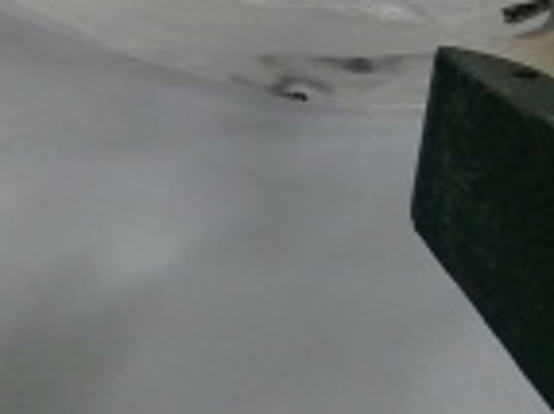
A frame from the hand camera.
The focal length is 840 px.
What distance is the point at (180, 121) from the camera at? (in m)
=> Around 0.159 metres.
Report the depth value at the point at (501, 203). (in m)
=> The camera is 0.095 metres from the point at (501, 203).
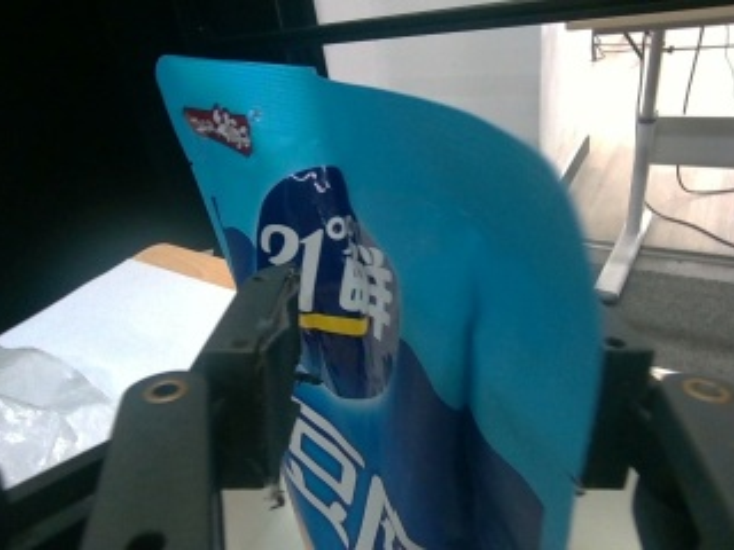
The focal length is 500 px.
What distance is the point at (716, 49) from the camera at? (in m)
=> Around 1.416 metres.
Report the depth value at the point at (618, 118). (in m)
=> The camera is 2.292 metres from the point at (618, 118).
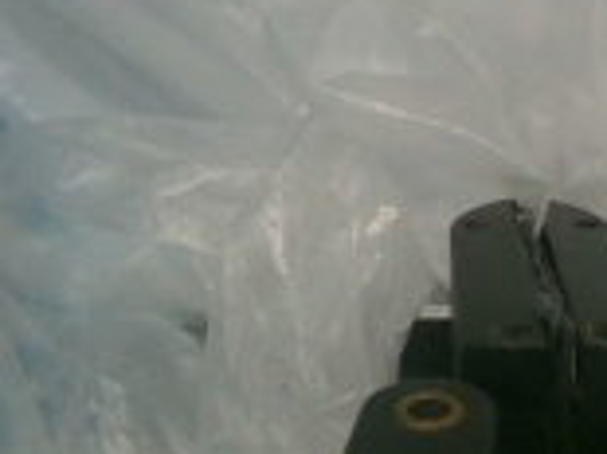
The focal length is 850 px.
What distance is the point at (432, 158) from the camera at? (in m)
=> Around 0.141 metres.
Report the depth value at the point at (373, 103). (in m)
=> The camera is 0.152 metres from the point at (373, 103).
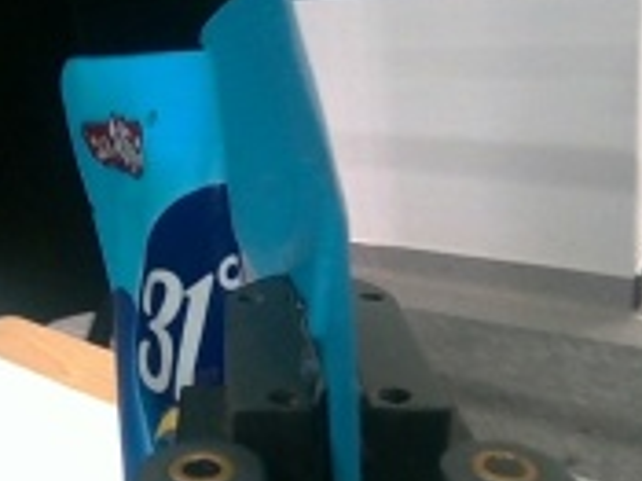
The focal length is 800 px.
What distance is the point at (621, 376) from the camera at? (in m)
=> Around 1.494 metres.
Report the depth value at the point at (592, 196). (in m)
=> The camera is 1.653 metres from the point at (592, 196).
